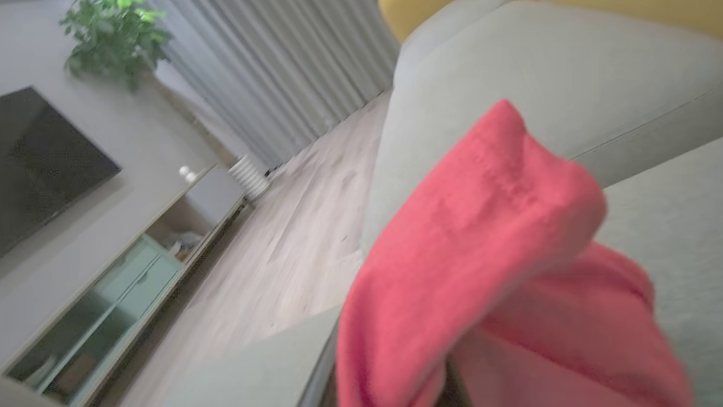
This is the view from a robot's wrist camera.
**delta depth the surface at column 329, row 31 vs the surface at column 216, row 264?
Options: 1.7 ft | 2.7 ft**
2.7 ft

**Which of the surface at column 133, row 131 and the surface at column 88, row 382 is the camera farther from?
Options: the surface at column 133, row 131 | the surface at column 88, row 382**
the surface at column 133, row 131

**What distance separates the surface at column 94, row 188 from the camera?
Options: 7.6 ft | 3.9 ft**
7.6 ft

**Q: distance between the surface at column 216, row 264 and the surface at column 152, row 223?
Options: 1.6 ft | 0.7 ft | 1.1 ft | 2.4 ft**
1.6 ft

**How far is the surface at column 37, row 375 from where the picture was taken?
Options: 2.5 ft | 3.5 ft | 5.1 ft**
5.1 ft

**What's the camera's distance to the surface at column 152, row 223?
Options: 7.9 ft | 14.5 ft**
7.9 ft

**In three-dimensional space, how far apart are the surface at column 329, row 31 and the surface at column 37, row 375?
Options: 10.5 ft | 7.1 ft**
10.5 ft

